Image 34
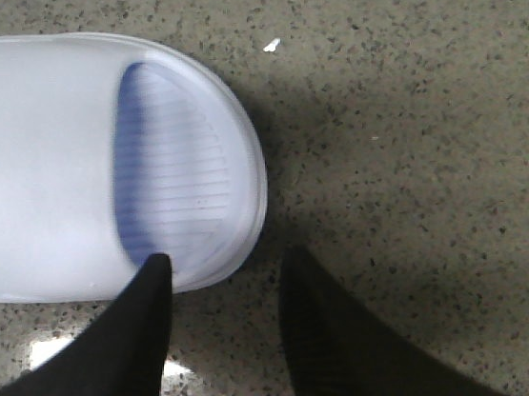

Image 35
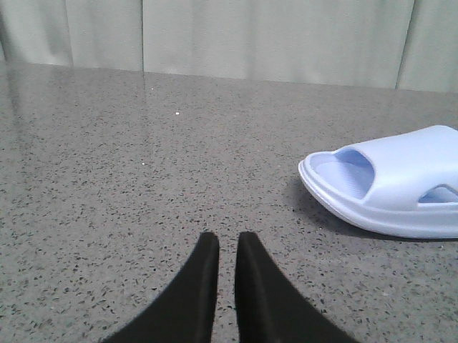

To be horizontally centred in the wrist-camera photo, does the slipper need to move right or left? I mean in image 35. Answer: Left.
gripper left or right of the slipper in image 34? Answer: Right.
